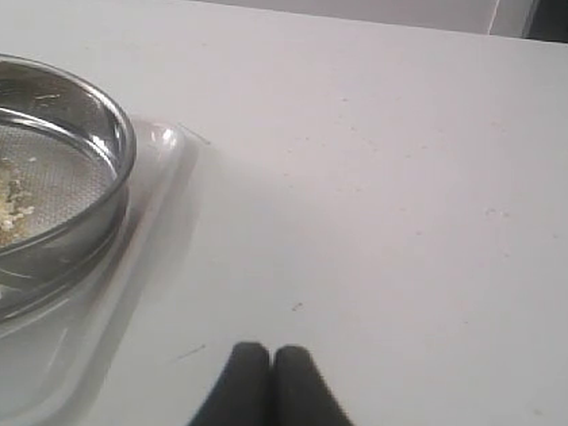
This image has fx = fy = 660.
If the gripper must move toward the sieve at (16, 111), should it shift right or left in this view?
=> Left
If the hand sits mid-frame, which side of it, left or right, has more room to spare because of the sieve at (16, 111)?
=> Right
